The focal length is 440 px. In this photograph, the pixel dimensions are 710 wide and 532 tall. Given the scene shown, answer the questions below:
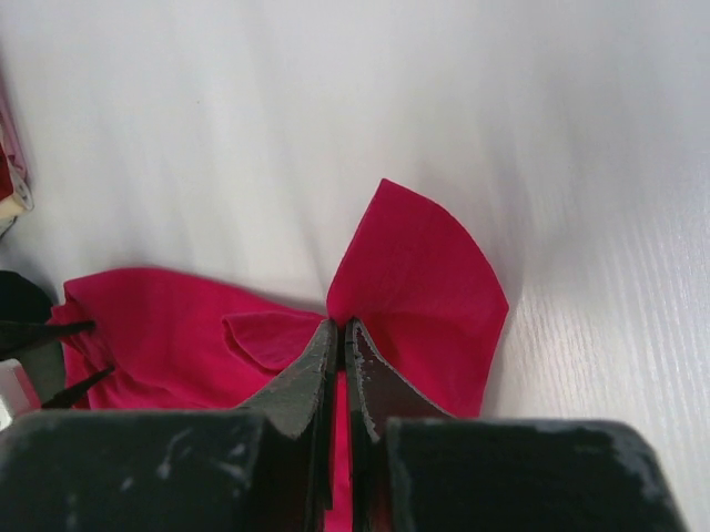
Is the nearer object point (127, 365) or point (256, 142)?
point (256, 142)

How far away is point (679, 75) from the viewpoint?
0.523 ft

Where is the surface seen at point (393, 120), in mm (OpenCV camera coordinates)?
(21, -80, 232)

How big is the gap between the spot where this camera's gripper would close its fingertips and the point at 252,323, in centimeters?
16.9

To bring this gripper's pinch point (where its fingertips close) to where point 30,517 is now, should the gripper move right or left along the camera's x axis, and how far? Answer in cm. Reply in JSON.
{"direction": "left", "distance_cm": 1.8}

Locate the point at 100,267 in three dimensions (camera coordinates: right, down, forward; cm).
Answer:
(-27.9, -0.2, 47.3)

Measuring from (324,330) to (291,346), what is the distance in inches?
6.67

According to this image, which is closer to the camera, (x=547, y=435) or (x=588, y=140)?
(x=547, y=435)

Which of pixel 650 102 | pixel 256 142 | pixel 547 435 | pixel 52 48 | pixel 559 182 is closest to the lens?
pixel 547 435

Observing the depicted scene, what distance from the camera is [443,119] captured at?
0.707 ft

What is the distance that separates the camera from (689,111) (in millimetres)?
160

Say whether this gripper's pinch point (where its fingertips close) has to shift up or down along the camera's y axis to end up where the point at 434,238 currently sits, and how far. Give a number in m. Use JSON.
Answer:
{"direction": "up", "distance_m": 0.033}

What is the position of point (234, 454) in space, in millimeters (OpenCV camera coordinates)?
(-9, 14, 32)

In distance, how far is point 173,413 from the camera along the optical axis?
34 millimetres

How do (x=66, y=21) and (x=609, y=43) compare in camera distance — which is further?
(x=66, y=21)

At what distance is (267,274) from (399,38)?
174 millimetres

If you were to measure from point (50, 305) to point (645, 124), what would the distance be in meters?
0.645

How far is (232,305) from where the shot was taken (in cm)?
33.4

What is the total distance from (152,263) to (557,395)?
35.4cm

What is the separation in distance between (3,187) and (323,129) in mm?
484

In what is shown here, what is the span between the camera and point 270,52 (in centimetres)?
27.5

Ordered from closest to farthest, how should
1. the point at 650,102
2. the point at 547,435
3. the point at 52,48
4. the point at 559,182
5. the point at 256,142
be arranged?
1. the point at 547,435
2. the point at 650,102
3. the point at 559,182
4. the point at 256,142
5. the point at 52,48

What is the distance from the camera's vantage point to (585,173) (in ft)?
0.601

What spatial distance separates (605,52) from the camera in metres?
0.172

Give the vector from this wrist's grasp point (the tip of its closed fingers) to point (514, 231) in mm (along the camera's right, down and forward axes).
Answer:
(79, -38, 56)

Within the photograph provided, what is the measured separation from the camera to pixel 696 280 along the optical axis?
0.167 metres

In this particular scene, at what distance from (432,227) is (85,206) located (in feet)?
1.416
